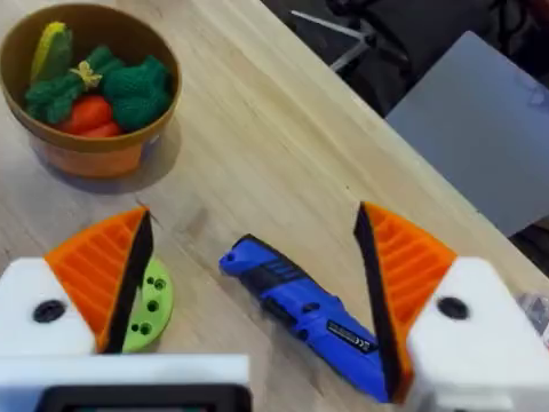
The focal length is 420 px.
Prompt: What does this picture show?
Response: A gripper with orange-padded fingers is over a wooden table that holds a blue utility knife, a round green object and a brown bowl of toy vegetables.

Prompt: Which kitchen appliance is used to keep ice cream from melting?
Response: A freezer

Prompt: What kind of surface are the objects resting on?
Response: A light wooden tabletop

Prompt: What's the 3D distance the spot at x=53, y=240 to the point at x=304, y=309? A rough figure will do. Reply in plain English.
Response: ~9 in

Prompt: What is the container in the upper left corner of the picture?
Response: It is a round brown bowl.

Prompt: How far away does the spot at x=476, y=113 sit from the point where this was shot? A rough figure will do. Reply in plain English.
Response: The camera is 50 in from the spot at x=476, y=113.

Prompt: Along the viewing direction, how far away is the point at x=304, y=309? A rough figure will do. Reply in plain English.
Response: Around 15 in.

